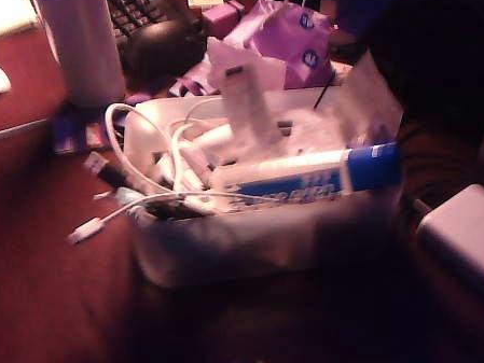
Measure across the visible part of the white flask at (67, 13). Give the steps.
Physical size ≈ 6.2 cm
Opposite edges: (43, 19), (106, 4)
Size in pixels = sqrt((106 - 43)^2 + (19 - 4)^2) = 65 px
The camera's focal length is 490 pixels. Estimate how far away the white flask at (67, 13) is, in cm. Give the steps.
Depth = focal length * physical size / size in pixels = 490 * 6.2 / 65 = 46.7 cm
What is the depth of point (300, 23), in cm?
57.0
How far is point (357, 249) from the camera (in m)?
0.422
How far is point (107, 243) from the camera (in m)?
0.437
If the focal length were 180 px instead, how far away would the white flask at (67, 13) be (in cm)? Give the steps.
Depth = focal length * physical size / size in pixels = 180 * 6.2 / 65 = 17.2 cm
